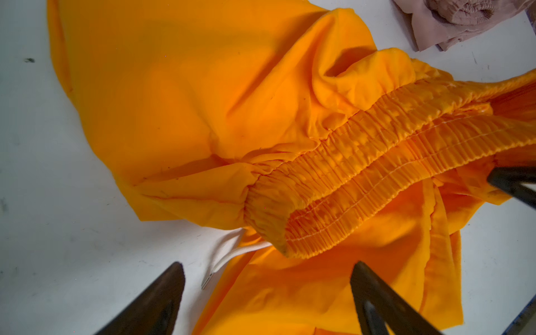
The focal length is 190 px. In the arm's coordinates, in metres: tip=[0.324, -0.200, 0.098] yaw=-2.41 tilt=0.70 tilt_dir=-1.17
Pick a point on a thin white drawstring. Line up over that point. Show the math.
Thin white drawstring: at (255, 246)
Going straight down, the gripper lands at: (240, 239)
Gap right in the picture: about 0.012 m
Gap up in the picture: about -0.004 m
Picture right, in the arm's axes = (cos(yaw), sin(yaw)) = (cos(-2.41), sin(-2.41)) = (-0.744, -0.668)
Picture up, in the arm's axes = (-sin(yaw), cos(yaw)) = (0.668, -0.744)
Move = gap right * picture right + gap up * picture up = 0.012 * (-0.744, -0.668) + (-0.004) * (0.668, -0.744) = (-0.012, -0.005) m
Target = tip + move = (0.324, -0.200) + (-0.012, -0.005) = (0.312, -0.205) m
Distance to move = sqrt((-0.012)^2 + (-0.005)^2) = 0.013 m
Lined up before the move (within 0.02 m)? 0.013 < 0.02, so yes
